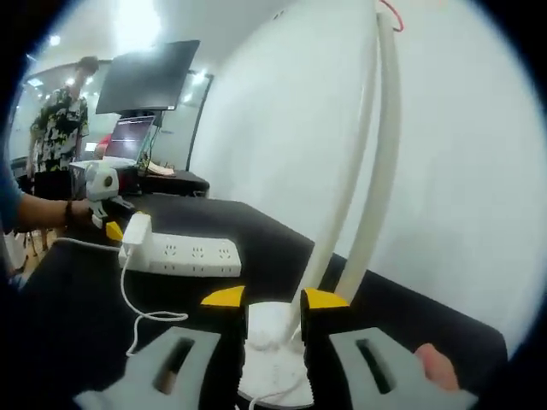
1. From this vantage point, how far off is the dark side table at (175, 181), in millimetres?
approx. 1295 millimetres
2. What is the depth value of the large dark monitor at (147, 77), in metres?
approx. 0.514 metres
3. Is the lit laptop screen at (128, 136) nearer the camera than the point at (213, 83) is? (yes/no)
yes
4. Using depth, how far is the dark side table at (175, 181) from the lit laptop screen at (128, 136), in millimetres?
approx. 706 millimetres
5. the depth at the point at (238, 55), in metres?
approx. 1.446 metres
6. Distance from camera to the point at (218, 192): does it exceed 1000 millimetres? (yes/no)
yes
